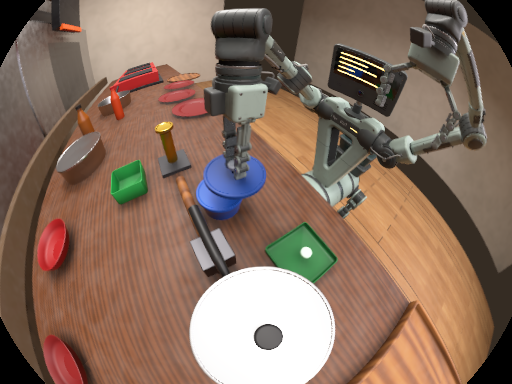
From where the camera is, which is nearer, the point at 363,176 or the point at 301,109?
the point at 363,176

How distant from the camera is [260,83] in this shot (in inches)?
7.77

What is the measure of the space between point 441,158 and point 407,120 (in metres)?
1.32

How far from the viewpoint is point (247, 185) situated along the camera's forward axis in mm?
325

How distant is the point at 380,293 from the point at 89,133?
49.21 inches

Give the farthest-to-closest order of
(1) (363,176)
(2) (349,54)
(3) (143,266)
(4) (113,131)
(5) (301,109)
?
(5) (301,109), (1) (363,176), (4) (113,131), (2) (349,54), (3) (143,266)

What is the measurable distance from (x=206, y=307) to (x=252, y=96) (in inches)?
12.03

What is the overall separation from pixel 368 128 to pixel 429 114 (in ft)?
14.51

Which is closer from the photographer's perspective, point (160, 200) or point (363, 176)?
point (160, 200)

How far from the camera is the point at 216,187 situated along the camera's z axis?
314 millimetres

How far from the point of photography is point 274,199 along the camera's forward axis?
47.1 centimetres

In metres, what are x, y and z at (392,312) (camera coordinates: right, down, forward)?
(0.355, 0.313, 0.265)

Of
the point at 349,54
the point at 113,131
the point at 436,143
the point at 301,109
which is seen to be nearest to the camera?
the point at 436,143

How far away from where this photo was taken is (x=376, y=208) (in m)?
1.68

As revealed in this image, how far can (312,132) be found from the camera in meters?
2.58

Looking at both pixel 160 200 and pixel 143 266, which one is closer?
pixel 143 266

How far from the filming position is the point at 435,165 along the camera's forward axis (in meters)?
2.57

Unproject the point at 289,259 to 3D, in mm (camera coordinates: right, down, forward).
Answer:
(75, 152, 362)

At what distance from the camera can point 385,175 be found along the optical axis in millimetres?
2110

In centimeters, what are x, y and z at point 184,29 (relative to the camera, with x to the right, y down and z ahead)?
(-182.2, -414.1, 269.0)

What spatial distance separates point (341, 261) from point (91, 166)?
0.91 meters

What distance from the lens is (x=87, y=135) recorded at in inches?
19.57

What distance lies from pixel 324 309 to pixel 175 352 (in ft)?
0.98
